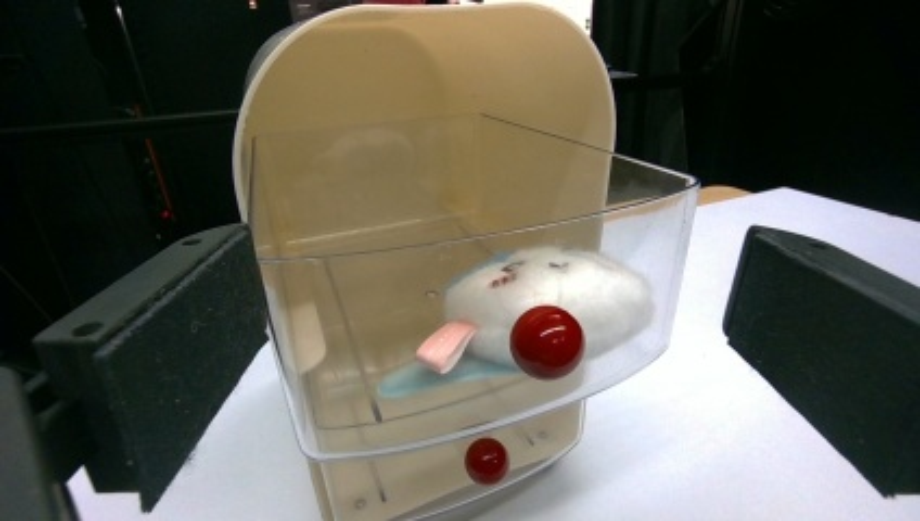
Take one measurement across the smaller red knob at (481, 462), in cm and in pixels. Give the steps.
Physical size ≈ 1.7 cm
Edge pixels: (465, 462), (508, 462)
Size in the image = 508 - 465 = 43 px
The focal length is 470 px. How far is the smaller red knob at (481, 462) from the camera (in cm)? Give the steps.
Distance = focal length * physical size / size in the image = 470 * 1.7 / 43 = 18.6 cm
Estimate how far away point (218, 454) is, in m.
0.264
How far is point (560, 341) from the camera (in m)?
0.104
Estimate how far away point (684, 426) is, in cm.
26.5
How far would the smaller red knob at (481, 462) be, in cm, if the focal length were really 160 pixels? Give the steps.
Distance = focal length * physical size / size in the image = 160 * 1.7 / 43 = 6.3 cm
